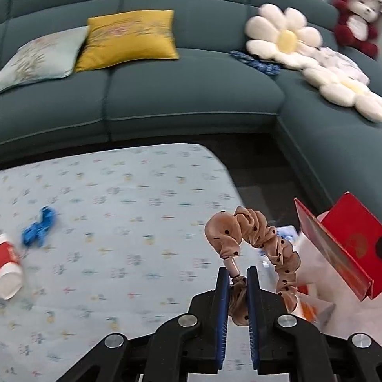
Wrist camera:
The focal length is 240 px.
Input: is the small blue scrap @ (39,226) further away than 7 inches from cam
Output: yes
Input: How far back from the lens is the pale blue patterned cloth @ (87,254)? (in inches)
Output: 13.0 inches
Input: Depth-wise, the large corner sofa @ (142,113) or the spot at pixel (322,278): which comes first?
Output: the spot at pixel (322,278)
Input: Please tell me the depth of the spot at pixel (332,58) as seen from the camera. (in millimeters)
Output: 1142 millimeters
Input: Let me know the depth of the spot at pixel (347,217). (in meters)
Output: 0.146 meters
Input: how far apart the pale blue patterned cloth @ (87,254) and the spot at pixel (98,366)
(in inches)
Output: 12.1 inches
